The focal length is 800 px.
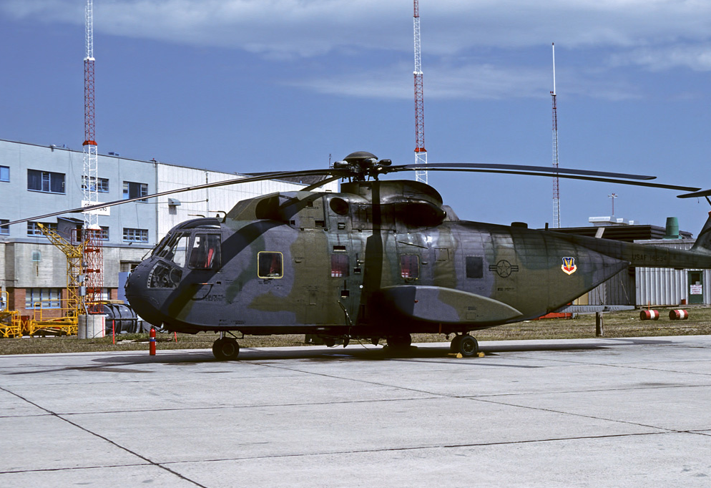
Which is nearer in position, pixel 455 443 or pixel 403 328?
pixel 455 443

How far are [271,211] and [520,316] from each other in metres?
7.54

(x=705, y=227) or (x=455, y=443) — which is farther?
(x=705, y=227)

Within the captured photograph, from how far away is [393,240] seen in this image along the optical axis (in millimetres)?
21213

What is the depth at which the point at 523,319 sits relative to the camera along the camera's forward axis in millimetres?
22941

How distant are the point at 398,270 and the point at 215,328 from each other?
495 cm

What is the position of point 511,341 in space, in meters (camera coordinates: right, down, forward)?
(5.61, 3.52, 28.77)

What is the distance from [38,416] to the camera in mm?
10755

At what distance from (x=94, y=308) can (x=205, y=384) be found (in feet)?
121

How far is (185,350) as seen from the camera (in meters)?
25.2

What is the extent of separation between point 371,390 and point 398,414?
288cm

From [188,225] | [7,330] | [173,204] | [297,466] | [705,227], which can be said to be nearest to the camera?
[297,466]

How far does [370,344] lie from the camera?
27.6m

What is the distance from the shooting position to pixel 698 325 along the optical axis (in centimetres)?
3604

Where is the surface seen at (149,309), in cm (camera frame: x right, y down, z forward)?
(-485, 155, 1916)

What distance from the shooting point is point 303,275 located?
803 inches

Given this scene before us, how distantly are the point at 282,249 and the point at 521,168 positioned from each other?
20.5ft

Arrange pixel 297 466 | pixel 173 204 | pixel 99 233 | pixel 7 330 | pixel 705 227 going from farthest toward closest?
1. pixel 173 204
2. pixel 99 233
3. pixel 7 330
4. pixel 705 227
5. pixel 297 466

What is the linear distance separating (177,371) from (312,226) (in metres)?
5.29

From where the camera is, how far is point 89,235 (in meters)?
63.2

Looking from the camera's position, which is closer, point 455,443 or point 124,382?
point 455,443

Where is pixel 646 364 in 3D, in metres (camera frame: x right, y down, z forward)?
(6.53, 2.70, 17.77)

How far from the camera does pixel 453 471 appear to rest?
279 inches
